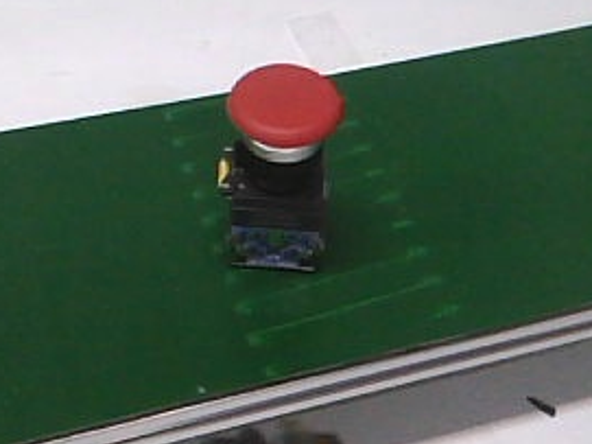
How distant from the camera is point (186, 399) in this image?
0.363 m

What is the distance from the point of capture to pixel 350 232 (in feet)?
1.367

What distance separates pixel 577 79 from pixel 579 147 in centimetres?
4.3

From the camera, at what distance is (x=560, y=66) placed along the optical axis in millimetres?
489

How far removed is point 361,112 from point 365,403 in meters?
0.124

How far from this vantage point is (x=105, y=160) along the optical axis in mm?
434

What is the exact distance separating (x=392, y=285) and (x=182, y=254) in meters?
0.080

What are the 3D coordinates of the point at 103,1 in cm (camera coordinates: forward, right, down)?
(61.1, -10.9, -12.5)

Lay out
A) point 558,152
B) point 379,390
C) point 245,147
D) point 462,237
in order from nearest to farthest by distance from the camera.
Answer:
point 245,147, point 379,390, point 462,237, point 558,152

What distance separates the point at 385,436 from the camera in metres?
0.438

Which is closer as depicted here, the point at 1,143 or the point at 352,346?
the point at 352,346

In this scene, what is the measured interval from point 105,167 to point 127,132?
22 mm

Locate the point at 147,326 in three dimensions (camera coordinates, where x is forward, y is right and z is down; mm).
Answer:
(381, -53, 38)

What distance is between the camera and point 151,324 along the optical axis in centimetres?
38.2

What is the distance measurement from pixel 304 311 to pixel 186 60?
0.235 metres

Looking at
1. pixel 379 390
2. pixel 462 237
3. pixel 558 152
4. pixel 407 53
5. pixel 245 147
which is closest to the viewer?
pixel 245 147

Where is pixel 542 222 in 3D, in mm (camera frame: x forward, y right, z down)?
(427, 97, 0)

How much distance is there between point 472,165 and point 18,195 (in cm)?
18.5

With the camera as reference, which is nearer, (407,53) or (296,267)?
(296,267)

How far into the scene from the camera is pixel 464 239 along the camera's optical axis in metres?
0.418

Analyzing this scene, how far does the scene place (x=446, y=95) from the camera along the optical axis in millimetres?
473

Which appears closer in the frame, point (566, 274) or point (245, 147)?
point (245, 147)

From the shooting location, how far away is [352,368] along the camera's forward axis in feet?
1.238
